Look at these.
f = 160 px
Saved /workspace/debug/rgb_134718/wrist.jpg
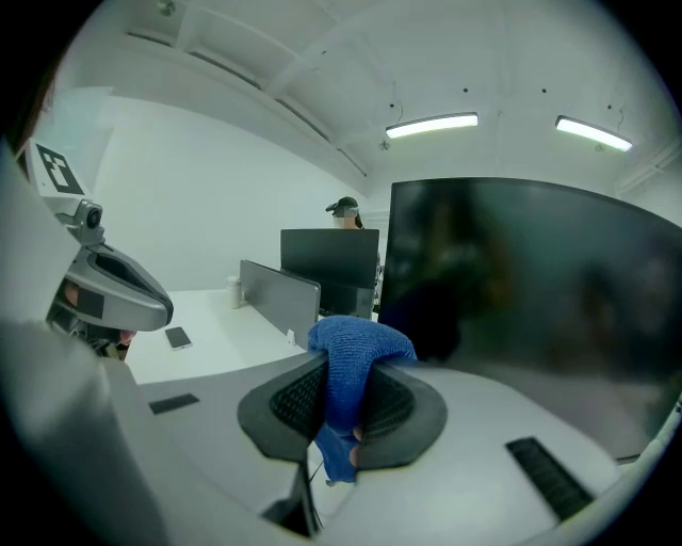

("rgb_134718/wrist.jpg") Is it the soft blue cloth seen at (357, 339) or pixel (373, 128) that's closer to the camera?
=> The soft blue cloth seen at (357, 339)
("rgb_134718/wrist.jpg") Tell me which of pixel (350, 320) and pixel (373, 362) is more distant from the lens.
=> Pixel (350, 320)
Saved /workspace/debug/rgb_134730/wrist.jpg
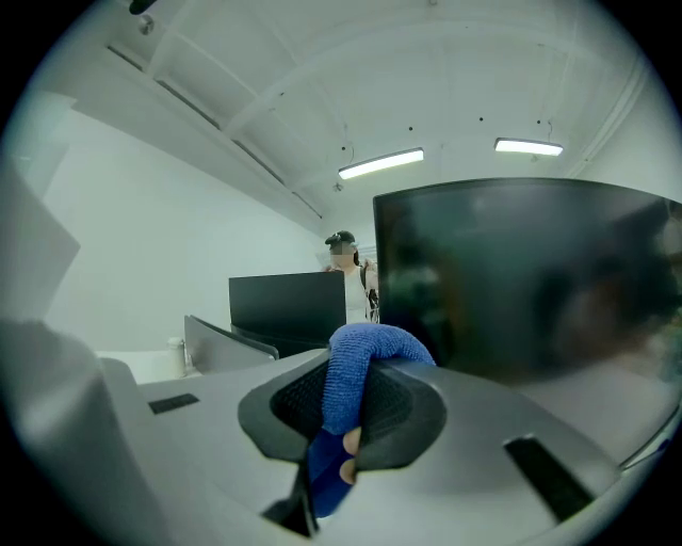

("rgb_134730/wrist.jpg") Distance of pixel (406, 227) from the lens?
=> 0.10 m
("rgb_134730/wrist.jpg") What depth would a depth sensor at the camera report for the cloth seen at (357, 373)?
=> 0.08 m
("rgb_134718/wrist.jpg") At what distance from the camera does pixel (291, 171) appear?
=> 1.98 m
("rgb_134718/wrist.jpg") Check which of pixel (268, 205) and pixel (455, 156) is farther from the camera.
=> Pixel (455, 156)
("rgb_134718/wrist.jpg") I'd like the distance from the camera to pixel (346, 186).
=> 2.94 m
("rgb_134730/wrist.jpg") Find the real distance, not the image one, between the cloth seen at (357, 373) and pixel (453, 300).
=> 0.07 m
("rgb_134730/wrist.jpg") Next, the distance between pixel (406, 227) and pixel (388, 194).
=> 0.03 m
